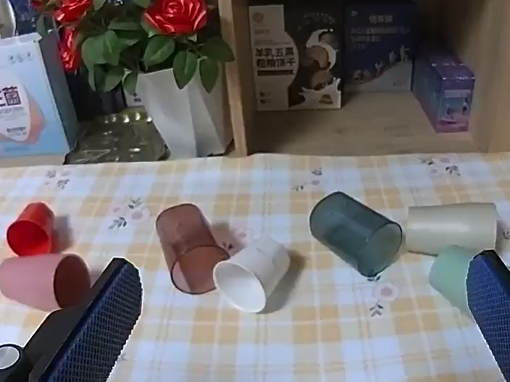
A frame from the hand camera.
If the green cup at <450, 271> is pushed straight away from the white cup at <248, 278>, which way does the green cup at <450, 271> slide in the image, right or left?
right
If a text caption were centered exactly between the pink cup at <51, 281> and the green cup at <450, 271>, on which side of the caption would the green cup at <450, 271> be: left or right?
right
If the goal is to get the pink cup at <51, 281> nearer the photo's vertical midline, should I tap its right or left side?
left
